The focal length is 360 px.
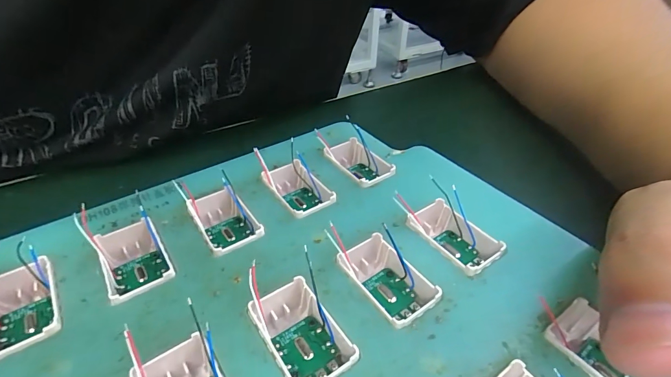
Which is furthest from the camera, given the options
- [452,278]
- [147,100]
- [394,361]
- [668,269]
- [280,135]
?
[280,135]

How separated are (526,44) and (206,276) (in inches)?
10.47

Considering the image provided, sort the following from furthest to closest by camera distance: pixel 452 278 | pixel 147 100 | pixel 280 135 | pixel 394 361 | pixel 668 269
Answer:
pixel 280 135, pixel 147 100, pixel 452 278, pixel 394 361, pixel 668 269

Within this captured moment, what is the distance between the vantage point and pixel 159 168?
0.678 ft

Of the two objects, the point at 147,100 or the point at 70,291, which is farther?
the point at 147,100

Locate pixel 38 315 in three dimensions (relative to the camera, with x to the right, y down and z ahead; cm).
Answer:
(-9.4, 4.0, 11.5)

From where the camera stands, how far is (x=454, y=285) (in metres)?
0.11

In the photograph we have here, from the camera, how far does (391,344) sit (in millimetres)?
100

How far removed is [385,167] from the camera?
0.17m

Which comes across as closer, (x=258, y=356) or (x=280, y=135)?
(x=258, y=356)

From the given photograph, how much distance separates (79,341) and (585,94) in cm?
26.6

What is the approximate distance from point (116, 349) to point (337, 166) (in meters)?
0.10

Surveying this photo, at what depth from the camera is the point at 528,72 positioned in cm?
25.8

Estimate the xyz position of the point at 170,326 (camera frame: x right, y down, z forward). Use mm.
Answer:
(-47, 39, 103)

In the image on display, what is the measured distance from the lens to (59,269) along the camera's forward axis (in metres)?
0.12

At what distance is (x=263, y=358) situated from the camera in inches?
3.82

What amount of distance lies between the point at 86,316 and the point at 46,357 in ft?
0.04

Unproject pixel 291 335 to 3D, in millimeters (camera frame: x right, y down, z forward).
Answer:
(-13, 44, 110)

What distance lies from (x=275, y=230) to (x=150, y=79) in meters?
0.11

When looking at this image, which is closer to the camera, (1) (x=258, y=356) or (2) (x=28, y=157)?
(1) (x=258, y=356)

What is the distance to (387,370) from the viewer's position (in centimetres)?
9.4

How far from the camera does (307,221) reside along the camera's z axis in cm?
13.7

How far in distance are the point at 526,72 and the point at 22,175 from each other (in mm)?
325
